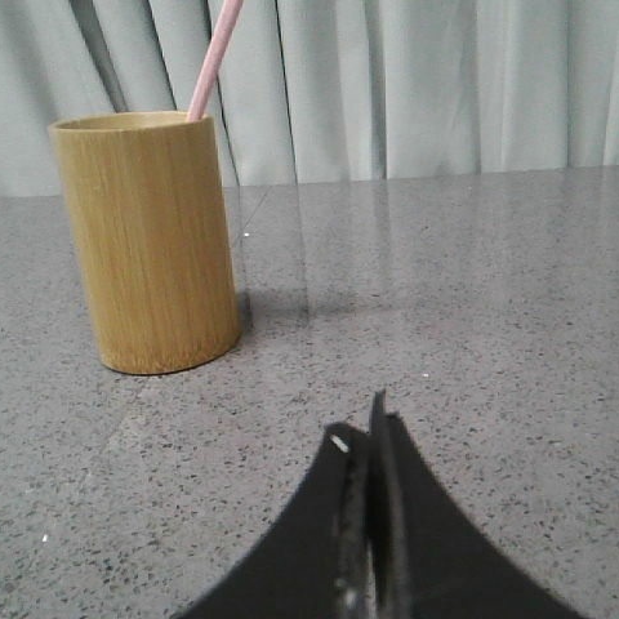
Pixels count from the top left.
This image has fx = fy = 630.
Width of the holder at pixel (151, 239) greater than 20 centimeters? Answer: Nope
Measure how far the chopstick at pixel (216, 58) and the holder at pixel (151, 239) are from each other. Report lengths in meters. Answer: approx 0.094 meters
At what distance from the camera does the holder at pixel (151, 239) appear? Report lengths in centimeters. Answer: About 31.7 centimeters.
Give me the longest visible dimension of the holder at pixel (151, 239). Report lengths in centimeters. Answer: Somewhere around 14.9 centimeters.
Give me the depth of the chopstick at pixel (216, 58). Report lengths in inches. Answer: It's 12.3 inches away.
